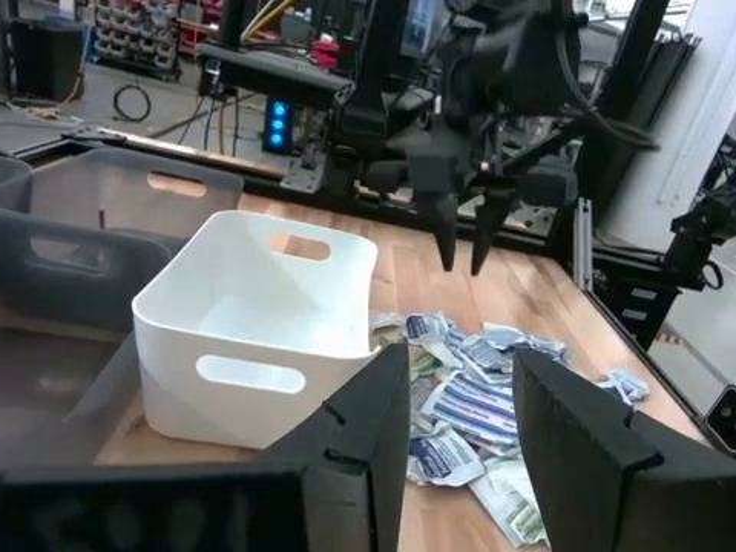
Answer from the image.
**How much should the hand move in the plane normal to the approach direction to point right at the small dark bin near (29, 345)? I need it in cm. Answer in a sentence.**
Shift 29.2 cm left and 10.9 cm down.

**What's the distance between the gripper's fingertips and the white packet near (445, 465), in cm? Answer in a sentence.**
That's about 24.1 cm.

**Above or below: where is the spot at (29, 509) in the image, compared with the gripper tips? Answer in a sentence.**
In the image, the spot at (29, 509) is below the gripper tips.

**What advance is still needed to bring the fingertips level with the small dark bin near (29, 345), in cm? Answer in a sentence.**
It's 21.7 cm.

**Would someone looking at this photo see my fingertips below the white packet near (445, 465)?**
No.

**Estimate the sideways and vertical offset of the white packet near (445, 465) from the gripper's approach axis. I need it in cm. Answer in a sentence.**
The gripper should go 0.5 cm right and 17.1 cm down.

